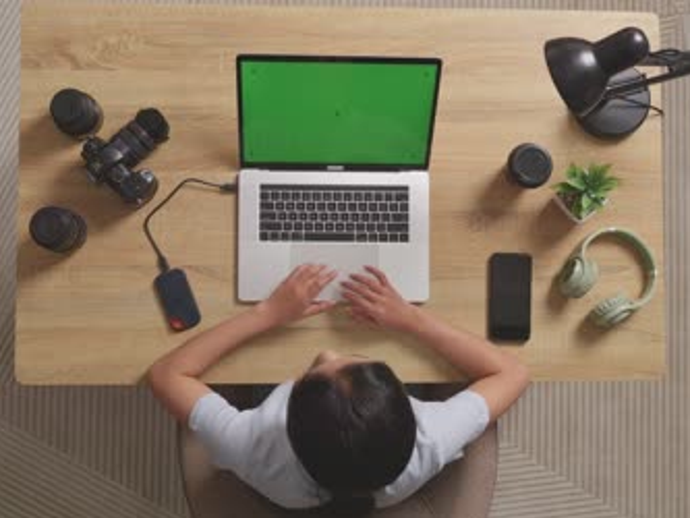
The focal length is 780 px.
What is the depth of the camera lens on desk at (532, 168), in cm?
132.2
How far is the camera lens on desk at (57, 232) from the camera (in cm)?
123.6
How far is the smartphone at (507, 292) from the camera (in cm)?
133.0
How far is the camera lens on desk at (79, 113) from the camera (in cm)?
127.2
